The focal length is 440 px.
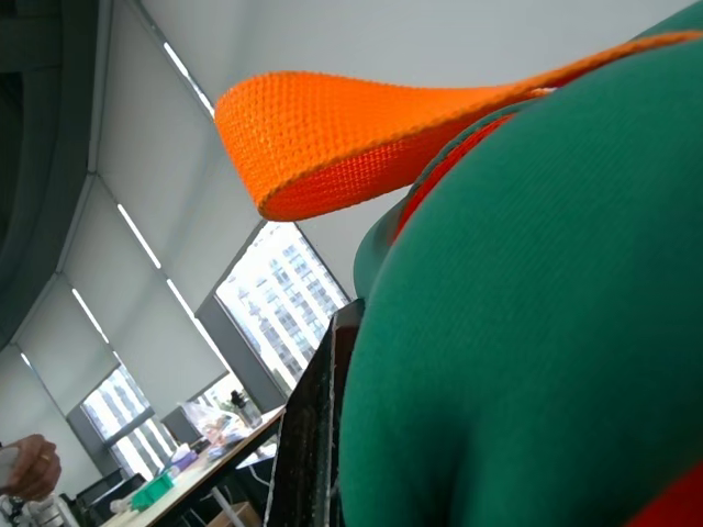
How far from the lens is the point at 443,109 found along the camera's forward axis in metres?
0.069

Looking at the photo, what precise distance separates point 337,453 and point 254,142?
1.98 inches

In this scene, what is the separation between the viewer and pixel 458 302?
5.6cm

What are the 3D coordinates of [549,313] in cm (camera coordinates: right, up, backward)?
(2.4, -0.6, -5.1)

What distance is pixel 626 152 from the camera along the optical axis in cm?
4.9

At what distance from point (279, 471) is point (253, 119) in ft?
0.186

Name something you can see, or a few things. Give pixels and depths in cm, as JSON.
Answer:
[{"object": "orange strap", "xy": [363, 132], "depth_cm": 6.6}]

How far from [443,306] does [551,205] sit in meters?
0.018

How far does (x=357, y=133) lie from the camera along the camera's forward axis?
0.066 metres

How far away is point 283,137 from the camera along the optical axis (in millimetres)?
68

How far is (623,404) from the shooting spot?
4.9cm

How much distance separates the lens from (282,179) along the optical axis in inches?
2.58

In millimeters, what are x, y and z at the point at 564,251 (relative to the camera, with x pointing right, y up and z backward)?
(26, 1, -51)

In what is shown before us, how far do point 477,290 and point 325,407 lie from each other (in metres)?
0.030

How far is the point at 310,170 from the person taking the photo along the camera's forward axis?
65 mm
